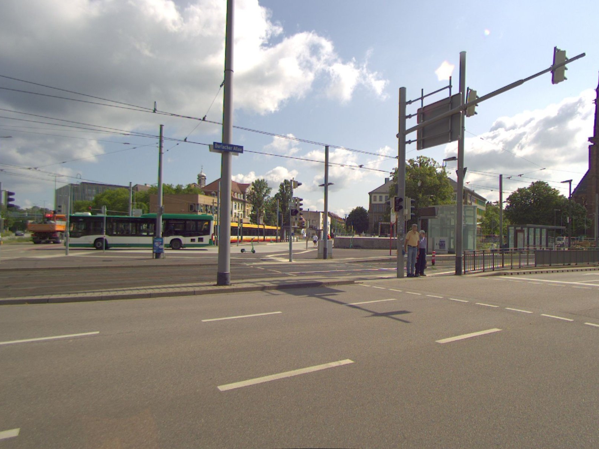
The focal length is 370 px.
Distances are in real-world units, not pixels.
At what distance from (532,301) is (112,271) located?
13.9 metres

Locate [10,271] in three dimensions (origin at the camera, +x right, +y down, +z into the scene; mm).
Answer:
(-10423, 1638, 13887)

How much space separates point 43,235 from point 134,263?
33145 mm

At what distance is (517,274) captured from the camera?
1449cm

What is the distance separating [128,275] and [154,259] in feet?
16.9

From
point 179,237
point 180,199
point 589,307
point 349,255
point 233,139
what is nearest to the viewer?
point 589,307

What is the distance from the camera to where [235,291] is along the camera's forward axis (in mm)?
9427

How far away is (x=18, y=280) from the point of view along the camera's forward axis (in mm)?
11587

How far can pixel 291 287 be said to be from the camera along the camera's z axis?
1009 cm

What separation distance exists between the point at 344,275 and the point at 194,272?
5839 millimetres

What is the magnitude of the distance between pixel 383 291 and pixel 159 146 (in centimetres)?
1808

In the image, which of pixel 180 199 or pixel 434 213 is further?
pixel 180 199

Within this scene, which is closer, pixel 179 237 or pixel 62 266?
pixel 62 266

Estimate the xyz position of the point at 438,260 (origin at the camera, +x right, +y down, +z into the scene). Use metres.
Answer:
(9.14, 2.25, 23.79)

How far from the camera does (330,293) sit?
364 inches

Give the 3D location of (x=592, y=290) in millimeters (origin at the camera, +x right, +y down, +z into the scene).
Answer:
(7961, 1716, 9616)

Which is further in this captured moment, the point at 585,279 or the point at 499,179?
the point at 499,179

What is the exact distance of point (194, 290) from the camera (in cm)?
932

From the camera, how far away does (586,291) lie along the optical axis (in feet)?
30.9

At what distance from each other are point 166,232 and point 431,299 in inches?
1175

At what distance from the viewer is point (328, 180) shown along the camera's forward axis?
24126mm

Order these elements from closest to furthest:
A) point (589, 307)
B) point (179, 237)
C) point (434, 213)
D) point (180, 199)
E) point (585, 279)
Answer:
point (589, 307)
point (585, 279)
point (434, 213)
point (179, 237)
point (180, 199)

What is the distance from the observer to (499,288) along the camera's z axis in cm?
978
